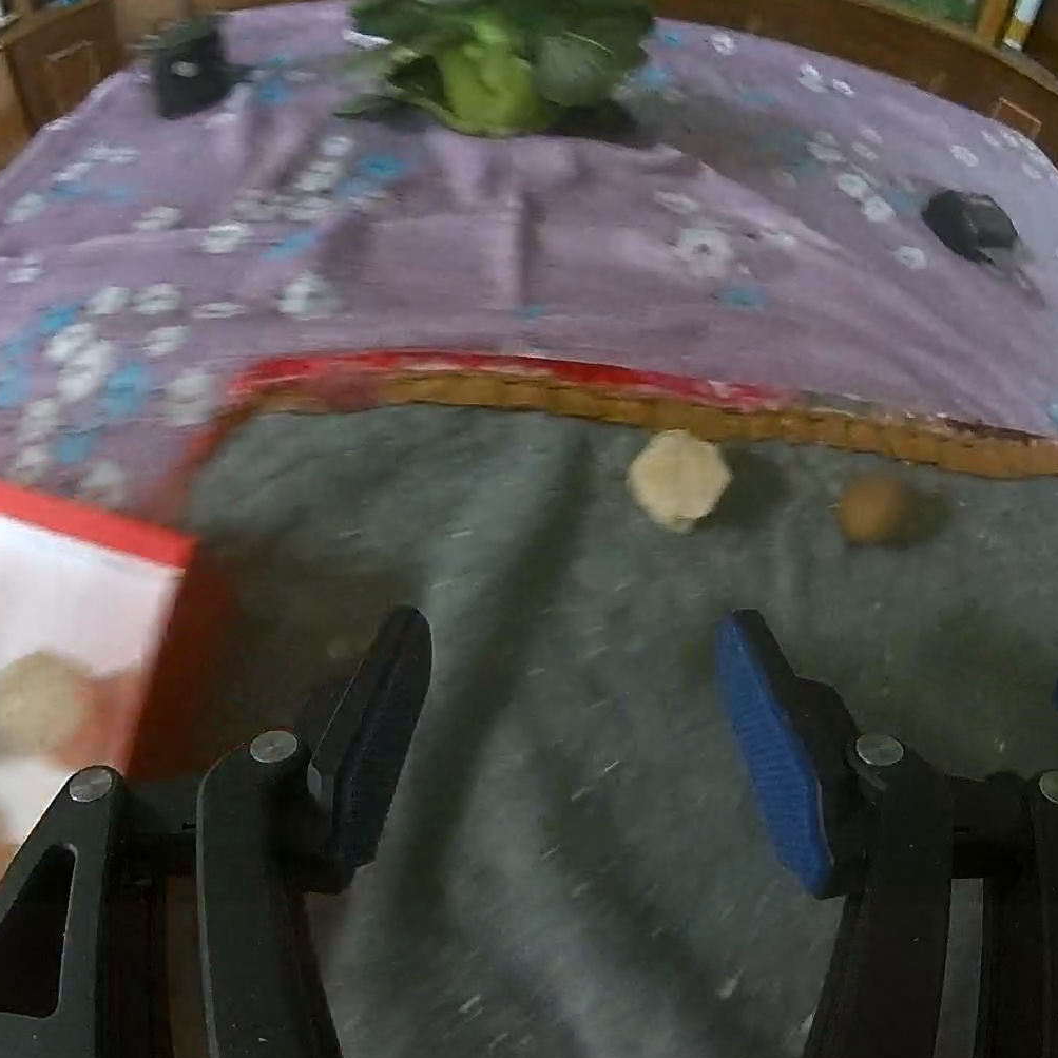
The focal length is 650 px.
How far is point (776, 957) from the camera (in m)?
0.119
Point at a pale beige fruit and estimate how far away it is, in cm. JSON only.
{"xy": [677, 479], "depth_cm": 17.6}
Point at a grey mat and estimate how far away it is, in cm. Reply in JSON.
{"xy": [580, 835], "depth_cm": 13.4}
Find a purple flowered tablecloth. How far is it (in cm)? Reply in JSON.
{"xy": [474, 245], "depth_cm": 25.6}
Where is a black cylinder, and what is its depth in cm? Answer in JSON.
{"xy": [189, 68], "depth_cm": 30.7}
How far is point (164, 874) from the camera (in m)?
0.060
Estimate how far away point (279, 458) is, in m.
0.179
